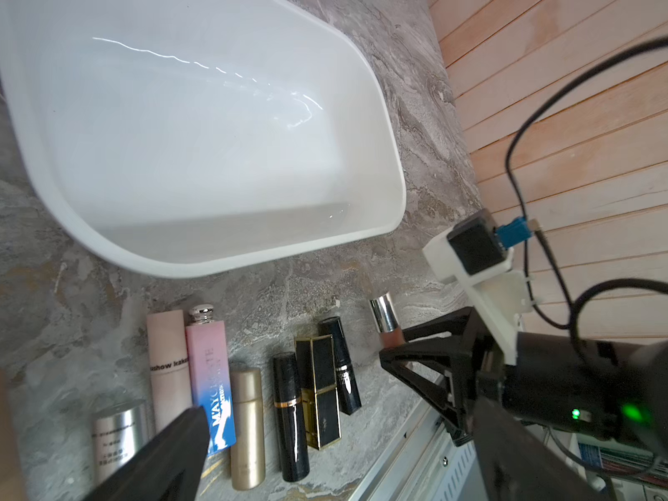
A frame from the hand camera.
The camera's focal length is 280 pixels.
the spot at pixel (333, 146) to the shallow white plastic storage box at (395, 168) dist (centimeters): 7.4
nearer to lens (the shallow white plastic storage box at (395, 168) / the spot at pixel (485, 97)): shallow white plastic storage box at (395, 168)
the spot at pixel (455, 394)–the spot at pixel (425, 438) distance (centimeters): 14.1
